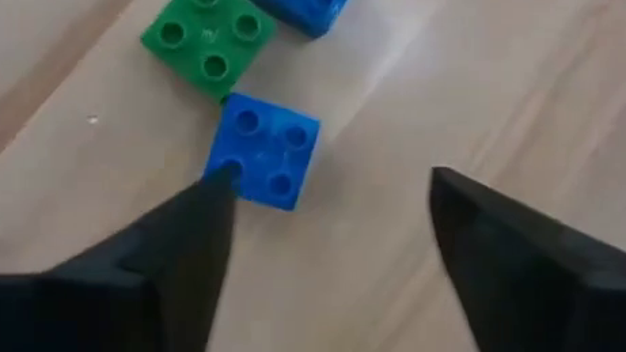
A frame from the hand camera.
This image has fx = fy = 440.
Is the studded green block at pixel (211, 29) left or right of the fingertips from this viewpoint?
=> left
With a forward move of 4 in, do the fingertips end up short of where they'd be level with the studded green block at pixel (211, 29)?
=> no
